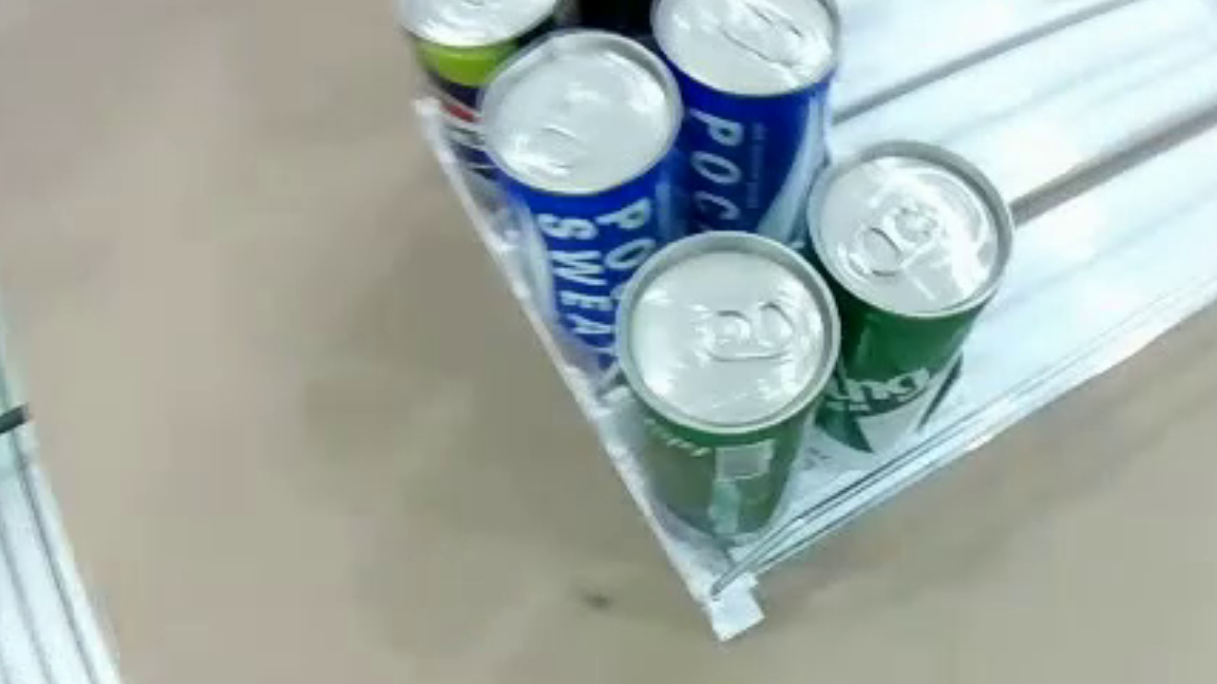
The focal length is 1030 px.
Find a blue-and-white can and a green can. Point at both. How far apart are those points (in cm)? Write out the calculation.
Blue-and-white can: pixel (582, 112), depth: about 25.2 cm
Green can: pixel (907, 226), depth: about 25.0 cm
Difference in the image plane: about 8.9 cm
Depth difference = 25.2 - 25.0 = 0.2 cm
Distance = sqrt(difference in the image plane^2 + depth difference^2) = sqrt(8.9^2 + 0.2^2) = 8.9 cm
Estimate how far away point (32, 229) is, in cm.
39.7
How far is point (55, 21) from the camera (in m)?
0.429
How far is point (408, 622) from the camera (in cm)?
36.1
